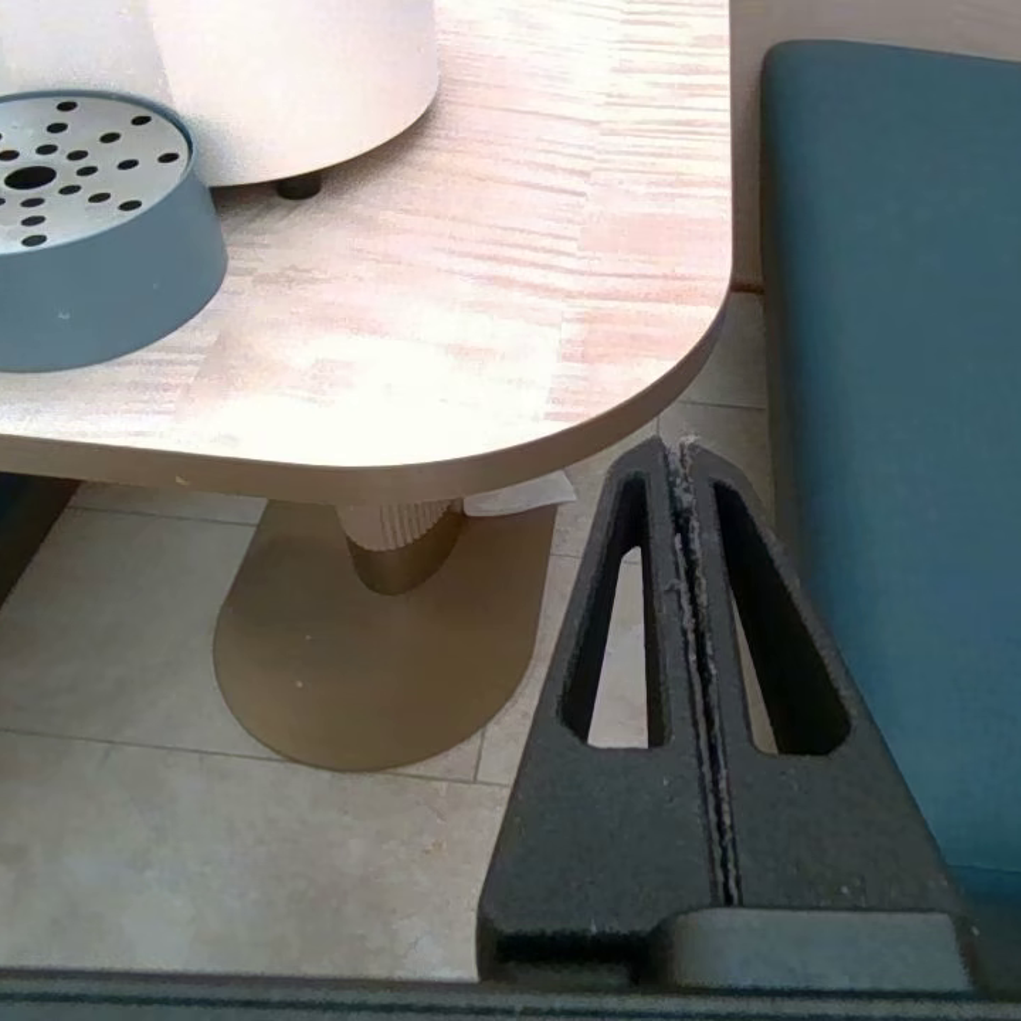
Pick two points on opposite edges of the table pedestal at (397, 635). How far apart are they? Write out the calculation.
Actual size ≈ 38.2 cm
Opposite edges: (216, 635), (533, 635)
Size in pixels = 533 - 216 = 317 px
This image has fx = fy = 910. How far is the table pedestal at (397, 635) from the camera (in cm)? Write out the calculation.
Distance from the camera = focal length * actual size / size in pixels = 910 * 38.2 / 317 = 109.7 cm
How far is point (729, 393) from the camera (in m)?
1.400
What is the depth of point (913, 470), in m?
0.709
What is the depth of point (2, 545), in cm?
107.6
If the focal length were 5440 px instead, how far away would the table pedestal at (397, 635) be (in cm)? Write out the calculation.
Distance from the camera = focal length * actual size / size in pixels = 5440 * 38.2 / 317 = 655.5 cm
